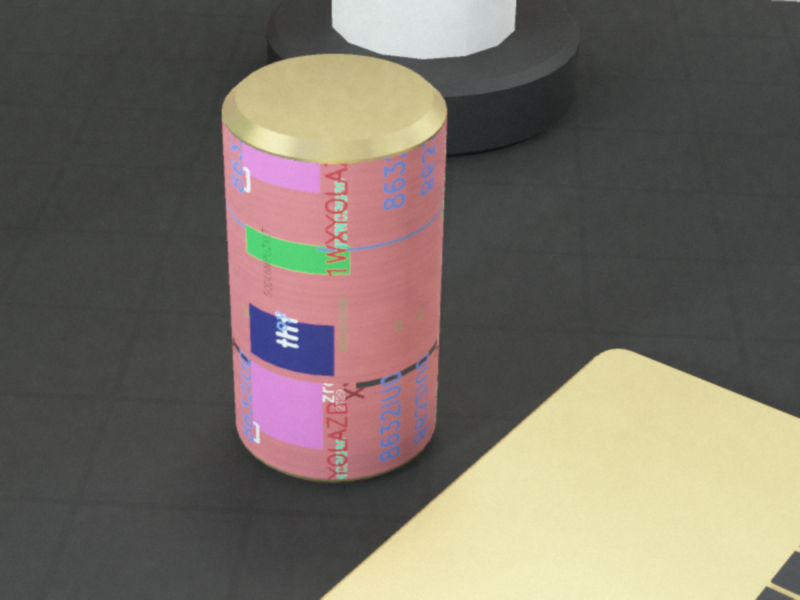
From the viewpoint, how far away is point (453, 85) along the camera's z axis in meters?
0.691

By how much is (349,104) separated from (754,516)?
0.173 metres

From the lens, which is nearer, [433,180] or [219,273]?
[433,180]

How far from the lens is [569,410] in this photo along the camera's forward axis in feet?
1.767

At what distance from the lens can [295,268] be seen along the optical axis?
0.477 metres

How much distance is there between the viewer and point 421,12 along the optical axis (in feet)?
2.296

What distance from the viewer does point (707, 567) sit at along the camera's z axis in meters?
0.476

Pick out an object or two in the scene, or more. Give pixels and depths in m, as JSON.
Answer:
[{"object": "can", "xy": [335, 263], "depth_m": 0.474}]

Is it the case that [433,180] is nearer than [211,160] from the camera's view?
Yes

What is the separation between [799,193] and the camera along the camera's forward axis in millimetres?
689

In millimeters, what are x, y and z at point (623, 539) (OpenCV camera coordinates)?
(66, 71, 486)

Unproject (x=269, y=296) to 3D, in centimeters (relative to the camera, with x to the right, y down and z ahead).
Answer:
(-3.9, -0.1, 48.7)

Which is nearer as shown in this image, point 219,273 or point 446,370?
point 446,370

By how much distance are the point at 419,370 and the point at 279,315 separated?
0.051 m

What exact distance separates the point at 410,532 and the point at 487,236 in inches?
7.69

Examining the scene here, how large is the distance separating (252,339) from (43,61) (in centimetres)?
33.4

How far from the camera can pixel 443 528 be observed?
488 mm

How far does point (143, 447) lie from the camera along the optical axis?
53.8cm
